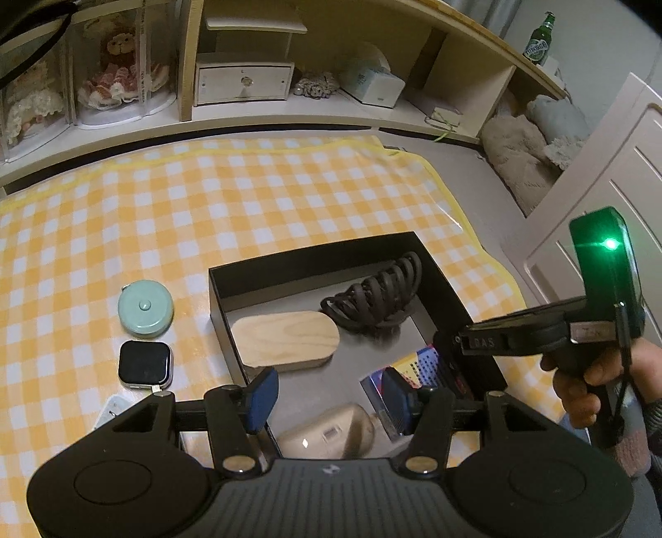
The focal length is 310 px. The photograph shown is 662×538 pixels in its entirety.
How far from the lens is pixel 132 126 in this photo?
344mm

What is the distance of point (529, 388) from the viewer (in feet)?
0.99

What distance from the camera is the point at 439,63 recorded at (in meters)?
0.66

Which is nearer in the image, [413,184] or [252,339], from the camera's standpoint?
[252,339]

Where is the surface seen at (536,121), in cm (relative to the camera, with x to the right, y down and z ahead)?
(50.4, -43.9, 53.2)

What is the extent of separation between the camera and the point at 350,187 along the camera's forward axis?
1.283ft

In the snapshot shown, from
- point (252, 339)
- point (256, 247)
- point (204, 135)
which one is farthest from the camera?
point (204, 135)

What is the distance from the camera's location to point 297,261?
245 mm

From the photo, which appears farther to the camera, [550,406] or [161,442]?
[550,406]

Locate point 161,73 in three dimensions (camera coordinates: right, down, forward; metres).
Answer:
(-0.275, -0.376, 0.346)

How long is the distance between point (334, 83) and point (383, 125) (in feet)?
0.48

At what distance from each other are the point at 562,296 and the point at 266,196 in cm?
48.3

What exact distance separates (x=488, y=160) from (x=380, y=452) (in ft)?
2.52

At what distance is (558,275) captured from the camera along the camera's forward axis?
0.41 metres

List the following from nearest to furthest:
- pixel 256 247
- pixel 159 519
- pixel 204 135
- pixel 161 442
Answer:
1. pixel 159 519
2. pixel 161 442
3. pixel 256 247
4. pixel 204 135

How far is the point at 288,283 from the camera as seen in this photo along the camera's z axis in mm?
267

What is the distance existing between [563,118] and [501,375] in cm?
67.8

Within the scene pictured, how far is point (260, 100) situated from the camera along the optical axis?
46.2cm

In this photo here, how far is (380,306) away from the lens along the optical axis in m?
0.26

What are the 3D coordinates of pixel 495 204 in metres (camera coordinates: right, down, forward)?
(0.350, -0.207, 0.564)

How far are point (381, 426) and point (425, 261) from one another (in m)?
0.16

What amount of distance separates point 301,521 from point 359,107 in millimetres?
671

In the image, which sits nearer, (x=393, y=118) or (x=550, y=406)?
(x=550, y=406)
